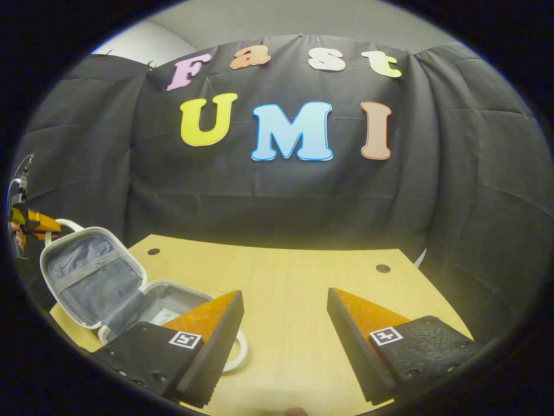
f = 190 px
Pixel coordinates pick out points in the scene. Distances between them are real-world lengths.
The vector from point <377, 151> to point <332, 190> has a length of 28.8 cm.
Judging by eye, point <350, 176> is 71.3 cm from the camera.
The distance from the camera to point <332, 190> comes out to 74.0 cm.
